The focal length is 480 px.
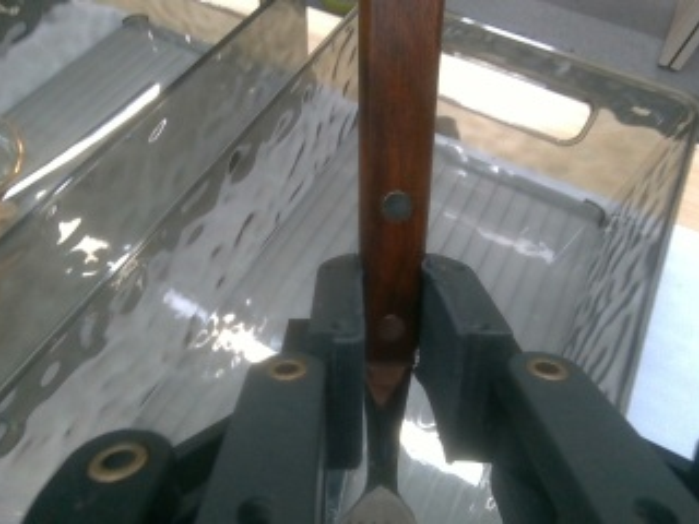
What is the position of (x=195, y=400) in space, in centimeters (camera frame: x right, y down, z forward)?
(-6.6, 6.0, 20.3)

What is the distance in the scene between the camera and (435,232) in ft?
0.821

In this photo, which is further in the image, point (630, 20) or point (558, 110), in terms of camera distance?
point (630, 20)

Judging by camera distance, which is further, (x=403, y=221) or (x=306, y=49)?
(x=306, y=49)

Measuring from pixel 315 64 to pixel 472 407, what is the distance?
17.5 centimetres

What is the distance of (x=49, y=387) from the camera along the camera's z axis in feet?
0.470

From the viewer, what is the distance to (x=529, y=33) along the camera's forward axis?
1.470 m

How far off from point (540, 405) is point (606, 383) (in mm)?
105

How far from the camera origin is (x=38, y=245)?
16.5cm

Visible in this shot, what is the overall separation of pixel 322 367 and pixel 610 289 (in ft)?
0.528

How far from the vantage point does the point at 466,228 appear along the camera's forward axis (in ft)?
0.827

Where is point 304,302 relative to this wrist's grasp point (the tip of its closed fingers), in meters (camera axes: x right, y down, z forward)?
(-0.030, 0.013, 0.115)

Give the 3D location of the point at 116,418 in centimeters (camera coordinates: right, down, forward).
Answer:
(-9.1, 6.1, 18.5)

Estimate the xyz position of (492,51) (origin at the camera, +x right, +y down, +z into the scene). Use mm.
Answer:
(68, -100, 224)

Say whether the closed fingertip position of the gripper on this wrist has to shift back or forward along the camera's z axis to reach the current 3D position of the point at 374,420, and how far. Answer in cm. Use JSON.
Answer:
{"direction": "back", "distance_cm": 2.0}

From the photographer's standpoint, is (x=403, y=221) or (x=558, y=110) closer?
(x=403, y=221)

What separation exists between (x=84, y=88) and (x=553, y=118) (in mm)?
277

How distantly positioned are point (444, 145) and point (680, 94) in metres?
0.116

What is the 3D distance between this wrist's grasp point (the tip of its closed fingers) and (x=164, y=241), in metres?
0.091

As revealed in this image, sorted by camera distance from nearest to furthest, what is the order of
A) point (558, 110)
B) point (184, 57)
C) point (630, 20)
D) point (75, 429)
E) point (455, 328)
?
point (455, 328) → point (75, 429) → point (558, 110) → point (184, 57) → point (630, 20)

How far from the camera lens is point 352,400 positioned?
0.074 metres

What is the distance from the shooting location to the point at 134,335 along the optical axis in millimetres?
172

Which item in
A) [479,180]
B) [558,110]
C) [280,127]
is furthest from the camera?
[479,180]

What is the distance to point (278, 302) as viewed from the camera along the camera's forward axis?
0.228 m

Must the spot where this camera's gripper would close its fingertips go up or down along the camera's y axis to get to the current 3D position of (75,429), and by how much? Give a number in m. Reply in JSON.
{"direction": "down", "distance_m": 0.052}

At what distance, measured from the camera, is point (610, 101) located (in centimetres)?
21.5

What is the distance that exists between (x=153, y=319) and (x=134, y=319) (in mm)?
11
